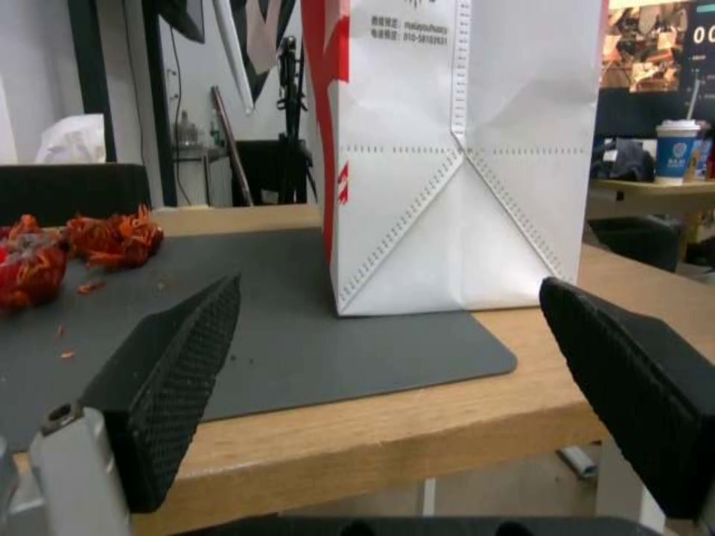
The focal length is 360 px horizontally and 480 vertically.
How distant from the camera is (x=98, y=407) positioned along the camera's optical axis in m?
0.069

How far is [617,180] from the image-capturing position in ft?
3.608

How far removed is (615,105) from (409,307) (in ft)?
4.284

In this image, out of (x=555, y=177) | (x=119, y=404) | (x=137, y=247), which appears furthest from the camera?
(x=137, y=247)

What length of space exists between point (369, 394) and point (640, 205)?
120.1 cm

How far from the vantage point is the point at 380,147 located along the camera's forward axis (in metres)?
0.255

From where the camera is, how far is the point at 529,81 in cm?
25.7

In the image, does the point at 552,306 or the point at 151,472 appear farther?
the point at 552,306

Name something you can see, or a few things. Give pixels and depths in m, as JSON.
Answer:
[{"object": "bag", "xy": [462, 185], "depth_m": 0.266}]

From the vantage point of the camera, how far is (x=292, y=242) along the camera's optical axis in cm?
48.6

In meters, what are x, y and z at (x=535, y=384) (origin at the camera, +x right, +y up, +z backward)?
(0.098, -0.049, -0.198)

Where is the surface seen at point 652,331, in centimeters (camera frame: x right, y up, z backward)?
(7.1, -1.2, -8.6)

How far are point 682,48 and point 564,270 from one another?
4.225ft

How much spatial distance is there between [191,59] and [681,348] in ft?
9.683

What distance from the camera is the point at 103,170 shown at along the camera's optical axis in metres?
0.615

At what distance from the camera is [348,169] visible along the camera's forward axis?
0.254 metres

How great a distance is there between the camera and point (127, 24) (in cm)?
101.9

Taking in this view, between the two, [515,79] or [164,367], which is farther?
[515,79]
